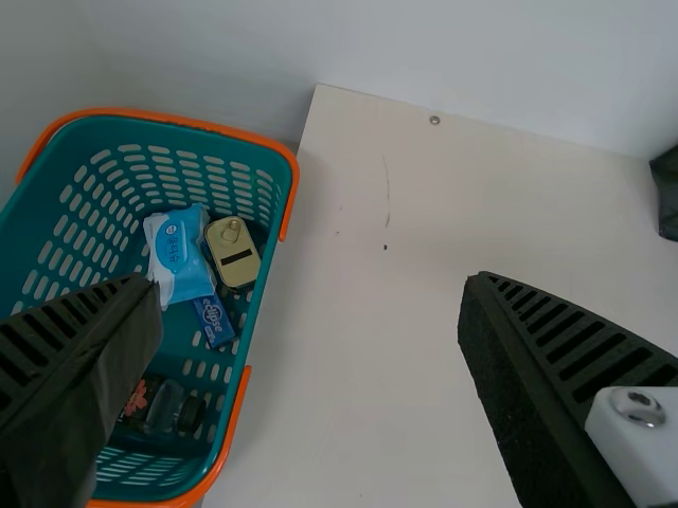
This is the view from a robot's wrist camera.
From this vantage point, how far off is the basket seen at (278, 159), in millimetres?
Roughly 467 millimetres from the viewpoint.
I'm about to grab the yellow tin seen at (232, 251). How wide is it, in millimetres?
I'd put it at 56 millimetres.
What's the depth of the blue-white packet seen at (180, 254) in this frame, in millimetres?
Approximately 539 millimetres.
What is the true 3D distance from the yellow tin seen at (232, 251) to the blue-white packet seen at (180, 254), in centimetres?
They're about 6.6 centimetres apart.
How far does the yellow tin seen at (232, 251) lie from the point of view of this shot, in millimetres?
I'd say 560 millimetres.
